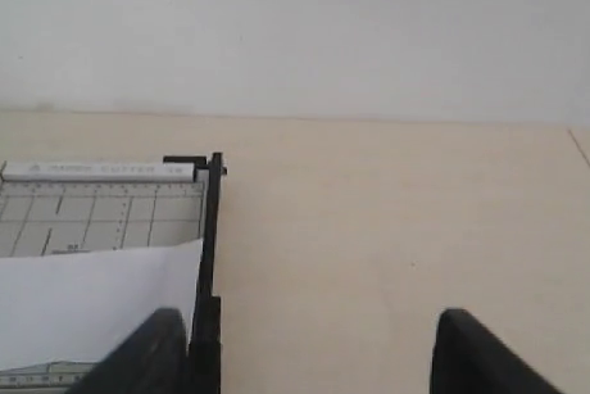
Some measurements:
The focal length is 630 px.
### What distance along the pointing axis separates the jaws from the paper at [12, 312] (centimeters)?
About 29.2 cm

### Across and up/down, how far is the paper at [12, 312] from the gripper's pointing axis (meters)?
0.207 m left, then 0.167 m down

